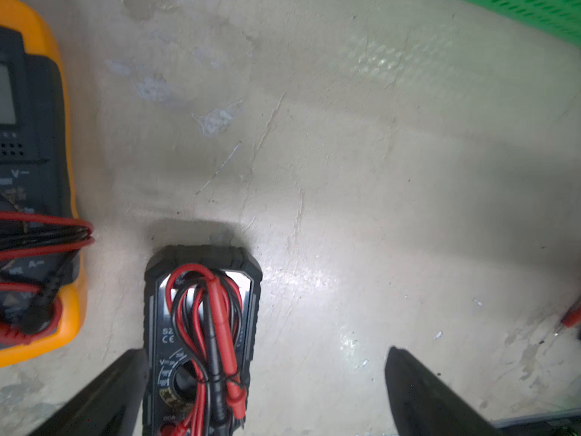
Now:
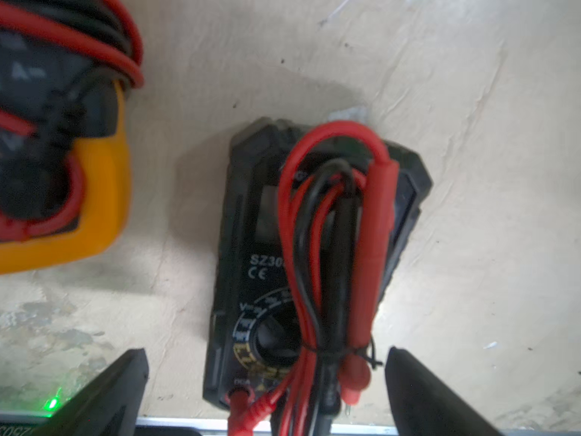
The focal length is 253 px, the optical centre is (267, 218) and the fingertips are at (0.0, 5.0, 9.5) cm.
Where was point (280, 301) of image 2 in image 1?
[186, 355]
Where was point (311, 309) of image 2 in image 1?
[195, 357]
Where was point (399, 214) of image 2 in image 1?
[247, 293]
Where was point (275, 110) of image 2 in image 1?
[177, 238]
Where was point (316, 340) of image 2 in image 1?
[203, 375]
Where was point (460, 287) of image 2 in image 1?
[326, 325]
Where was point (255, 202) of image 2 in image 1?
[161, 299]
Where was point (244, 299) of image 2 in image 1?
[162, 357]
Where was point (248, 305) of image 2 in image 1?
[165, 361]
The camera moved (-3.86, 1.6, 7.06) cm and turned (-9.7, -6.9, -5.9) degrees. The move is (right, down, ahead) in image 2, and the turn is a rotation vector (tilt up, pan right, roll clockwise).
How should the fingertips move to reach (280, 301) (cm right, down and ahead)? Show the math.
In image 1: (186, 355)
Lens distortion: small
With the camera's turn undone = (186, 355) rotated by (9.7, 6.9, 5.9) degrees = (213, 294)
Parallax in x = 213 - 280 = -67 px
Pixels from centre = 213 - 267 = -54 px
Depth = (focal length * move right - pixels from centre * move ahead) / parallax = (253 * (-3.86) - (-54) * 7.06) / (-67) = (-976.58 - (-381.24)) / (-67) = -595.34 / (-67) = 8.9 cm
Right of the camera ~ 0.5 cm
Down from the camera ~ 2.7 cm
From the fingertips = (right, down, depth) - fingertips = (0.5, 2.7, 8.9) - (0.0, 5.0, 9.5) = (0.5, -2.3, -0.6) cm
Between the fingers? no
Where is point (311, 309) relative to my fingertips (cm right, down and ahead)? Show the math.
In image 1: (195, 357)
Lens distortion: small
With the camera's turn undone = (195, 357) rotated by (9.7, 6.9, 5.9) degrees = (220, 297)
Parallax in x = 220 - 311 = -91 px
Pixels from centre = 220 - 267 = -47 px
Depth = (focal length * move right - pixels from centre * move ahead) / parallax = (253 * (-3.86) - (-47) * 7.06) / (-91) = (-976.58 - (-331.82)) / (-91) = -644.76 / (-91) = 7.1 cm
Right of the camera ~ 1.2 cm
Down from the camera ~ 2.4 cm
From the fingertips = (right, down, depth) - fingertips = (1.2, 2.4, 7.1) - (0.0, 5.0, 9.5) = (1.2, -2.6, -2.4) cm
Between the fingers? no
